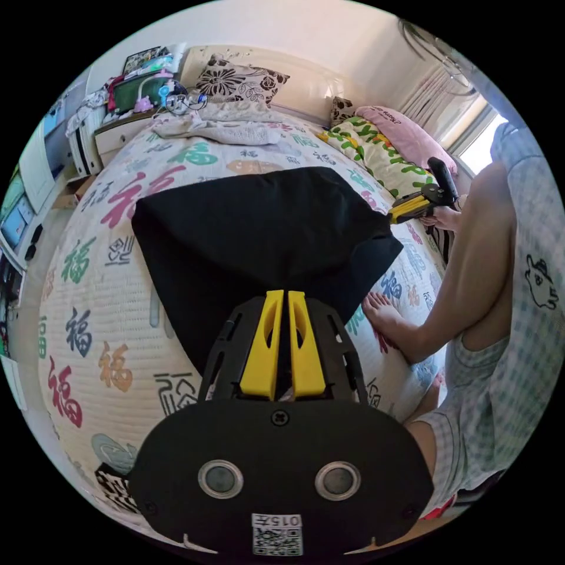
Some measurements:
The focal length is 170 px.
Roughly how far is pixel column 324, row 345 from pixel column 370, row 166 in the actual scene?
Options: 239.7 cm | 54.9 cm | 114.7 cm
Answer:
114.7 cm
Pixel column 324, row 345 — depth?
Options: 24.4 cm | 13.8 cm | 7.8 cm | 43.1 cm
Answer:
7.8 cm
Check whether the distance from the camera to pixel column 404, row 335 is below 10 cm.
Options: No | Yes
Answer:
No
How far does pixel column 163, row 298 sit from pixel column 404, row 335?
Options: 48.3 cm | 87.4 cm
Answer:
48.3 cm
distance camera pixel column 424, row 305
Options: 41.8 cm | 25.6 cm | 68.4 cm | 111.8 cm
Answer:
41.8 cm
